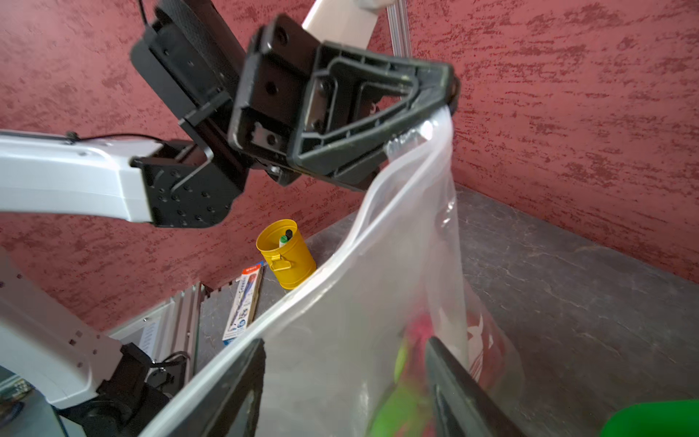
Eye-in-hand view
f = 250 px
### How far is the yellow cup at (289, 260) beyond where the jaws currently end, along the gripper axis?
Approx. 0.346 metres.

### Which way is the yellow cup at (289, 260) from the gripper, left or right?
Going by the photo, left.

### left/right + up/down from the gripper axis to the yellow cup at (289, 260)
Move 0.116 metres left and 0.215 metres down.

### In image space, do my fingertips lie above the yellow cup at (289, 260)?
No.

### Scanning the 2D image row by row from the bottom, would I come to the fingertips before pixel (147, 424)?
No.

